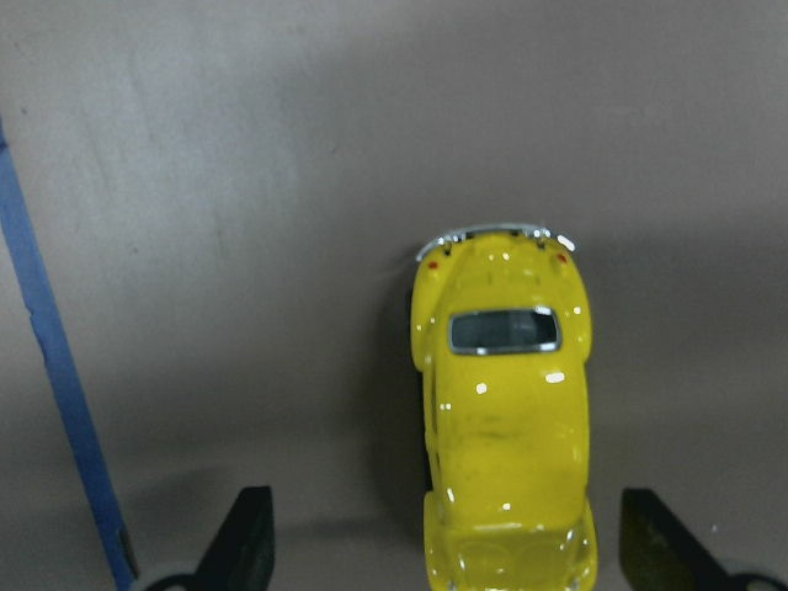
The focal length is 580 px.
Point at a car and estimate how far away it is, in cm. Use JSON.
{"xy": [504, 418], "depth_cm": 14.0}
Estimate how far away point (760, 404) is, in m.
0.173
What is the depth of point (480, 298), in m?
0.144
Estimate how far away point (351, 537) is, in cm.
18.8
